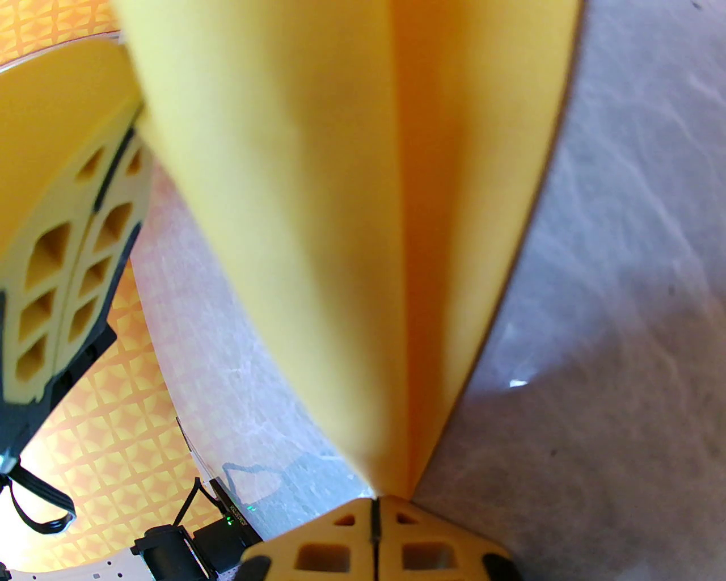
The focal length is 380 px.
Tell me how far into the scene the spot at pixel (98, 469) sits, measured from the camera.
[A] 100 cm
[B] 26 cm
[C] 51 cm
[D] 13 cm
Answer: C
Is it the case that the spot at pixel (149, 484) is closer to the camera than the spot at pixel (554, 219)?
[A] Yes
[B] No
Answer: B
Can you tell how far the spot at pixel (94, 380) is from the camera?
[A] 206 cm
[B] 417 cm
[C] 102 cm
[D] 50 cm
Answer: D
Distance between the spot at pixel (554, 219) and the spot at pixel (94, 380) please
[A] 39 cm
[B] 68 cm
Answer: B
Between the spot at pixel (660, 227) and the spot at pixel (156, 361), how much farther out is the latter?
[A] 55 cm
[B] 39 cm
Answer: A
